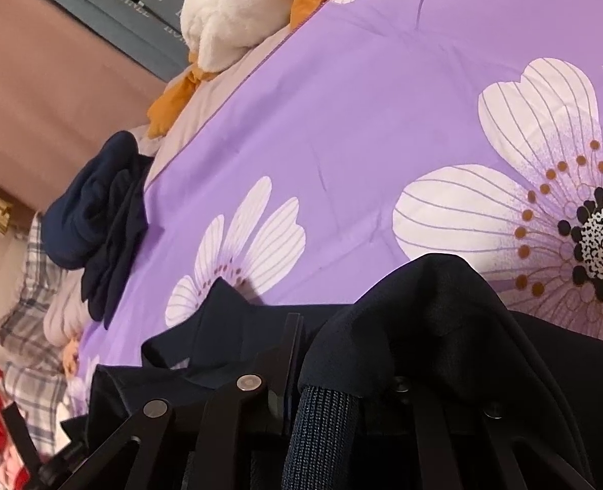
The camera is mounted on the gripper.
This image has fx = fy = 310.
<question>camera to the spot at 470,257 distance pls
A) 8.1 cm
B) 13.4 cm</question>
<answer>B</answer>
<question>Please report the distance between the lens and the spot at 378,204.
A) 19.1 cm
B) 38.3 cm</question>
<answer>A</answer>
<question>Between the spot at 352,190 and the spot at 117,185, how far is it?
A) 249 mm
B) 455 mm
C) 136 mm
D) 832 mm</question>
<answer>B</answer>
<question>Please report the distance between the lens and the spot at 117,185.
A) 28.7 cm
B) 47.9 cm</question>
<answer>B</answer>
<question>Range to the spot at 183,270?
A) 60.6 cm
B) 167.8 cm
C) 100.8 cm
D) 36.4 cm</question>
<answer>D</answer>
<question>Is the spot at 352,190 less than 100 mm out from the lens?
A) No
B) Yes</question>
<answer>A</answer>
